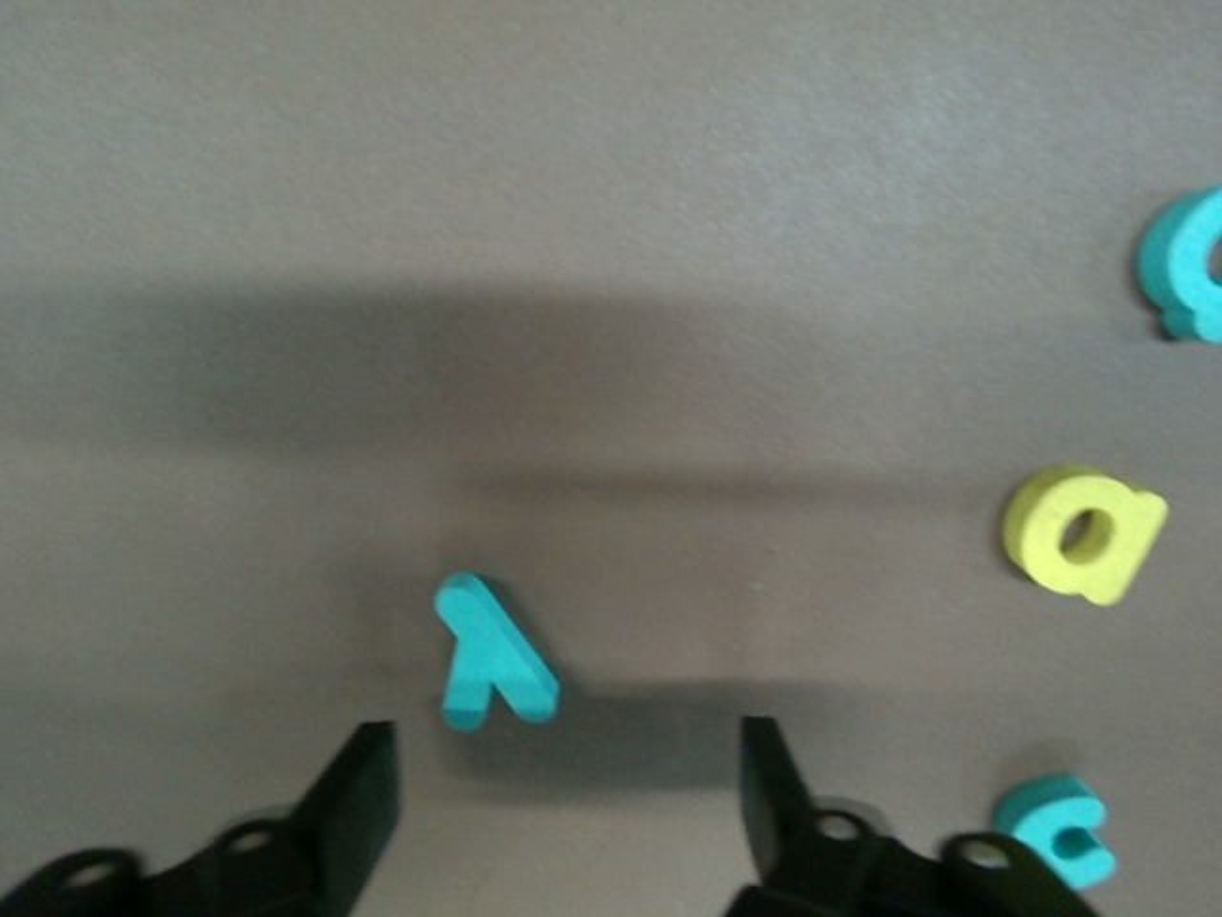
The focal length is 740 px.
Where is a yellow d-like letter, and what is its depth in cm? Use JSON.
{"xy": [1096, 568], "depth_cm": 14.4}
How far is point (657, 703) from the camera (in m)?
0.159
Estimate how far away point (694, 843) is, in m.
0.169
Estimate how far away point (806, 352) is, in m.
0.139
